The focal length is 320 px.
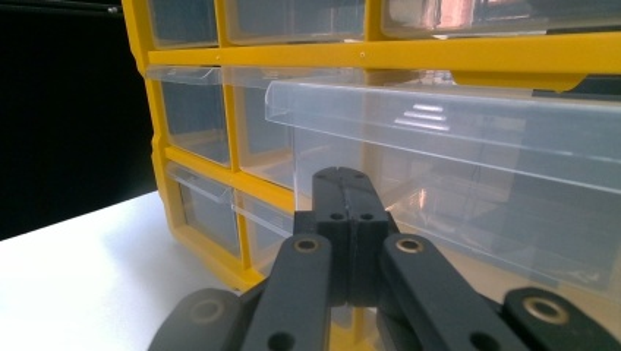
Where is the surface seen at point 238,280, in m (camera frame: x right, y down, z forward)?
(-0.065, 0.095, 0.286)

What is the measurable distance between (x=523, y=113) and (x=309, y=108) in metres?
0.074

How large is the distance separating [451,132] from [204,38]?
9.22 inches

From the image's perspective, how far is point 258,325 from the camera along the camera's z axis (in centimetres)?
5.1

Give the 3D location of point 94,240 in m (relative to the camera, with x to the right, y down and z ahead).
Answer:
(-0.265, 0.081, 0.389)

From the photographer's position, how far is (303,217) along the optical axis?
0.099 m

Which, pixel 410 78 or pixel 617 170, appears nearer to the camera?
pixel 617 170

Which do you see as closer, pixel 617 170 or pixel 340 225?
pixel 617 170

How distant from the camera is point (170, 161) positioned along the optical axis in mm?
339

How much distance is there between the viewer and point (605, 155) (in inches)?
2.54

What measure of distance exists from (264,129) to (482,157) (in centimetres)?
17.2

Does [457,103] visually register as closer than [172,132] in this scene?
Yes

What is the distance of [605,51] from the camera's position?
94 mm

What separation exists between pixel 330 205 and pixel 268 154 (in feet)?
0.473

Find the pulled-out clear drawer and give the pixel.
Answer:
[470, 146]

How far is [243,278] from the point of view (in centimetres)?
28.2

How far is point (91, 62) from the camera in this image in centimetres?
67.1

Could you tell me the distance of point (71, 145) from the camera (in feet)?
2.181
